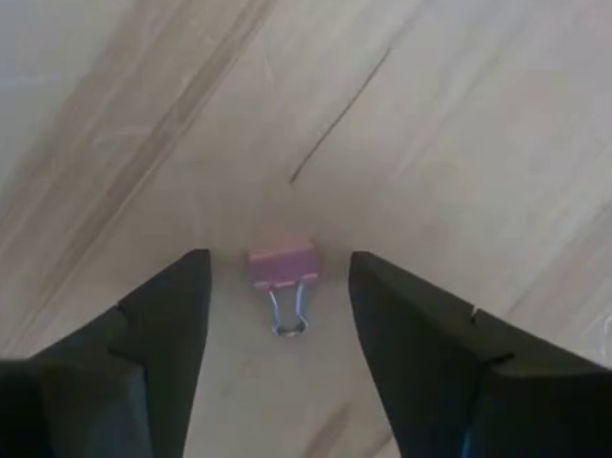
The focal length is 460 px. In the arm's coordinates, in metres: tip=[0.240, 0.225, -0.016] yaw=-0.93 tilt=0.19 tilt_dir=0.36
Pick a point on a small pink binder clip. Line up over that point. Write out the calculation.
Small pink binder clip: at (282, 271)
Spot straight below the gripper: (283, 283)
Error right in the picture ≈ -0.001 m
Error up in the picture ≈ 0.006 m
Picture right, in the arm's axes = (cos(yaw), sin(yaw)) = (cos(-0.93), sin(-0.93)) = (0.598, -0.802)
Picture up, in the arm's axes = (-sin(yaw), cos(yaw)) = (0.802, 0.598)
Move = error right × picture right + error up × picture up = -0.001 × (0.598, -0.802) + 0.006 × (0.802, 0.598) = (0.004, 0.004) m
New position = tip + move = (0.240, 0.225) + (0.004, 0.004) = (0.244, 0.229) m
Length of the move = √(0.004² + 0.004²) = 0.006 m
Lined up already (within 0.02 m)? 0.006 < 0.02, so yes
